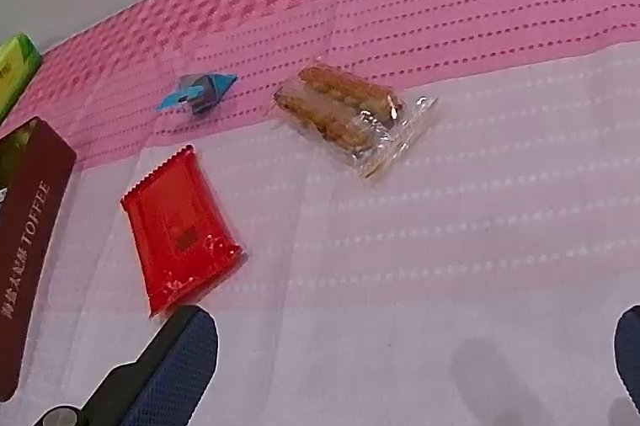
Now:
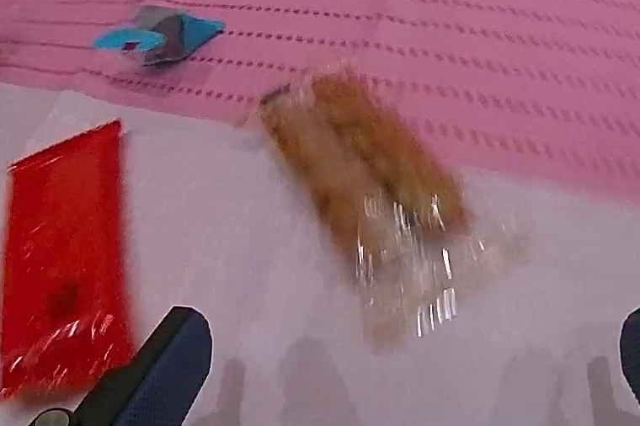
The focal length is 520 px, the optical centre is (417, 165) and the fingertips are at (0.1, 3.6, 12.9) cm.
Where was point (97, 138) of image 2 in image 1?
[179, 158]
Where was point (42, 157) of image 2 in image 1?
[144, 183]
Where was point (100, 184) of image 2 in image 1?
[190, 179]
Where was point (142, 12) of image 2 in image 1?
[180, 81]
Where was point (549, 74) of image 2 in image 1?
[440, 24]
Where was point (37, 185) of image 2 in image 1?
[146, 197]
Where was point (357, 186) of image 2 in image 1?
[338, 110]
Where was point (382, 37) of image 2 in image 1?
[335, 43]
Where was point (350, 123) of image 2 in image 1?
[327, 88]
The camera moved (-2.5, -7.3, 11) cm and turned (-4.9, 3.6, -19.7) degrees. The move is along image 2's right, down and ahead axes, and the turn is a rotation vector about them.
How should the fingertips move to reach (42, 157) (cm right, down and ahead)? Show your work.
In image 1: (144, 183)
Lens distortion: too large to triangulate
Depth by eye ≈ 18.0 cm
Right of the camera ≈ -16.1 cm
Down from the camera ≈ -0.3 cm
From the fingertips = (right, down, depth) − fingertips = (-16.1, -0.3, 18.0) − (0.1, 3.6, 12.9) = (-16.2, -3.9, 5.1) cm
If I closed now, would that point be between the fingertips? no
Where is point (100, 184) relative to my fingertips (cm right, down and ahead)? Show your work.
In image 1: (190, 179)
Lens distortion: too large to triangulate
Depth by eye ≈ 17.0 cm
Right of the camera ≈ -12.0 cm
Down from the camera ≈ 0.7 cm
From the fingertips = (right, down, depth) − fingertips = (-12.0, 0.7, 17.0) − (0.1, 3.6, 12.9) = (-12.1, -2.9, 4.1) cm
If I closed now, would that point be between the fingertips? no
